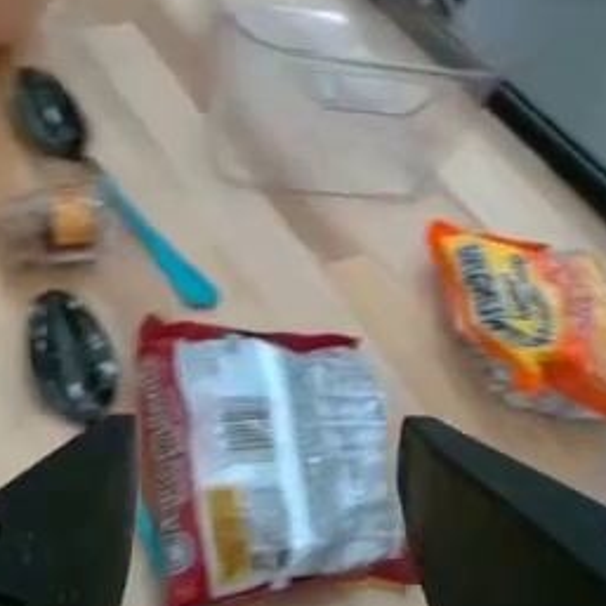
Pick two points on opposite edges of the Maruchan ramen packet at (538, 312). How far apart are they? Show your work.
True span ≈ 11.9 cm
Endpoints: (488, 233), (604, 416)
Span in pixels = √((604 − 488)² + (416 − 233)²) = 217 px
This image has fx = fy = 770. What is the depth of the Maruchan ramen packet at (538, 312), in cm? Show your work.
Distance from the camera = focal length × true span / span in pixels = 770 × 11.9 / 217 = 42.2 cm
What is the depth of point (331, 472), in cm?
32.4
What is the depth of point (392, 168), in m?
0.487
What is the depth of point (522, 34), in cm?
266.8
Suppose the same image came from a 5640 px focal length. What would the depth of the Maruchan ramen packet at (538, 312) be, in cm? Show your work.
Distance from the camera = focal length × true span / span in pixels = 5640 × 11.9 / 217 = 309.3 cm
